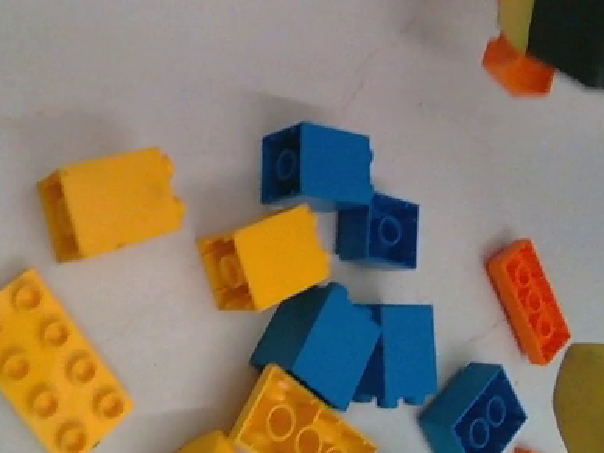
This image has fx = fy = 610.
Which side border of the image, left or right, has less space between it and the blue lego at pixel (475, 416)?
right
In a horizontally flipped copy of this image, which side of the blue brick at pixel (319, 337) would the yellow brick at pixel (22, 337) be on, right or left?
right
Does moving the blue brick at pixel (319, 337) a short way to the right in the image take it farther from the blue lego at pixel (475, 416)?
no
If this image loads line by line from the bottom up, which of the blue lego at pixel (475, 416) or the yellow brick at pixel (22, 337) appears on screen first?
the blue lego
